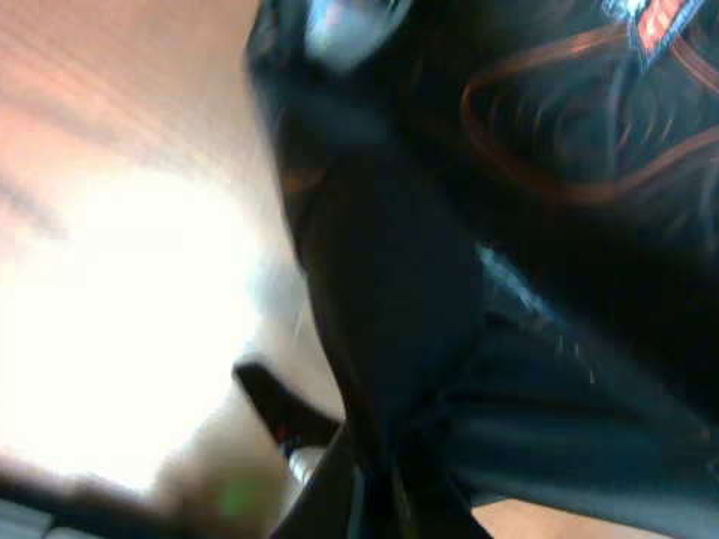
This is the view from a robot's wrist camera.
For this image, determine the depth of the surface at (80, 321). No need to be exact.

265 mm

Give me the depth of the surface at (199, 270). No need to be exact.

269 mm

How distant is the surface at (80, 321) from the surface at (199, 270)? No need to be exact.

69 mm

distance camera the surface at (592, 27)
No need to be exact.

269 mm

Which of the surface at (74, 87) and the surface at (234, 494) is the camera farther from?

The surface at (234, 494)

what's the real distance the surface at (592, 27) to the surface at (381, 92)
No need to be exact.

126 mm

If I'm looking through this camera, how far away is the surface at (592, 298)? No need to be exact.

302 mm

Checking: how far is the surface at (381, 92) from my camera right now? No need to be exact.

267 mm

